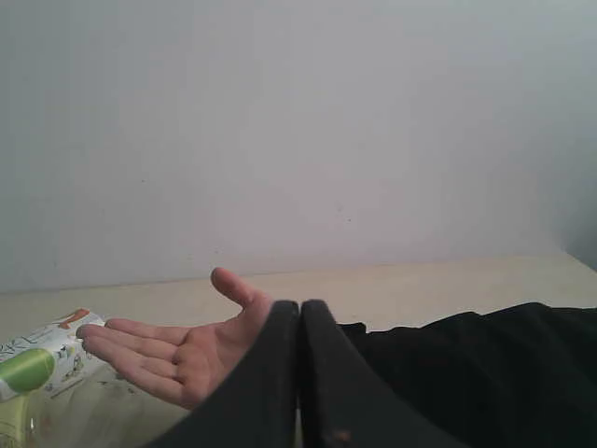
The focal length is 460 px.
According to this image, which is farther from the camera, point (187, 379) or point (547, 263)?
point (547, 263)

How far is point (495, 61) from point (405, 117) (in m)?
0.139

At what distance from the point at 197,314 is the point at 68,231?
0.822 feet

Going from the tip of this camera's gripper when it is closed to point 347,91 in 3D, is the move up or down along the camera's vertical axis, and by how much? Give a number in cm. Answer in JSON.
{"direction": "up", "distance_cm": 19.2}

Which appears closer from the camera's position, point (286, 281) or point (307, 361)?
point (307, 361)

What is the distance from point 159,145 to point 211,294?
23.0 cm

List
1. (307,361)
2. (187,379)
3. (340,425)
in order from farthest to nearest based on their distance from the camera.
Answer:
(187,379), (307,361), (340,425)

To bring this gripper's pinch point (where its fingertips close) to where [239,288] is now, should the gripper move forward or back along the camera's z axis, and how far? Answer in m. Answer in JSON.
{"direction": "forward", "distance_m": 0.238}

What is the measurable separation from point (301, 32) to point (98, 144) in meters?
0.327

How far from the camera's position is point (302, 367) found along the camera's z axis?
102mm

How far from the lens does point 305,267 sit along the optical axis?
2.400ft

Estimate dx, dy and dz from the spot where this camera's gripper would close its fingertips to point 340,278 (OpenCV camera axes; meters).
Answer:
(0.065, 0.078, 0.576)

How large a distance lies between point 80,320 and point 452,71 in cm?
56.3

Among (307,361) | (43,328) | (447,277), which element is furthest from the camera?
(447,277)

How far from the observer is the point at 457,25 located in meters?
0.615

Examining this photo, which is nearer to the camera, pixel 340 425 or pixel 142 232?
pixel 340 425

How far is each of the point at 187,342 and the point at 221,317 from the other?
27.2 centimetres

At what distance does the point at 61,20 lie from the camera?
1.987 feet

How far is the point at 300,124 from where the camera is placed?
65.7 cm

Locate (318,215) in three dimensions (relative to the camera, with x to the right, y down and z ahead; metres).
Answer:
(0.033, 0.014, 0.704)

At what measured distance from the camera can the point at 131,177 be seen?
0.679 m

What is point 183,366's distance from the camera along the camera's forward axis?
32.4 centimetres

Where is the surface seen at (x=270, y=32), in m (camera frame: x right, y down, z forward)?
(-0.035, -0.231, 0.614)

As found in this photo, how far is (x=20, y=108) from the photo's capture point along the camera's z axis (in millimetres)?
644

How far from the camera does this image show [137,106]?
645 millimetres

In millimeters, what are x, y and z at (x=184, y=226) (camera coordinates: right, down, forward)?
(-173, 31, 706)

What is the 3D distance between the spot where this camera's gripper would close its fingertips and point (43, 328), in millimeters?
477
